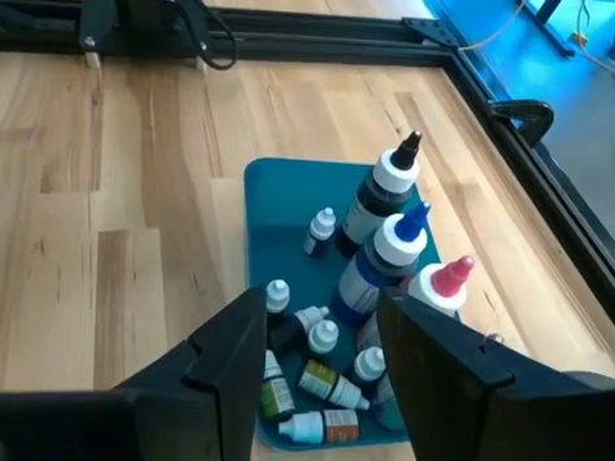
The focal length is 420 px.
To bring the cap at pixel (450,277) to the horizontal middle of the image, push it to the left.
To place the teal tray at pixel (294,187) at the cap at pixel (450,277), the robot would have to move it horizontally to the right in the image.
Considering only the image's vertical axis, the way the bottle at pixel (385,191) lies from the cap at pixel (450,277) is up.
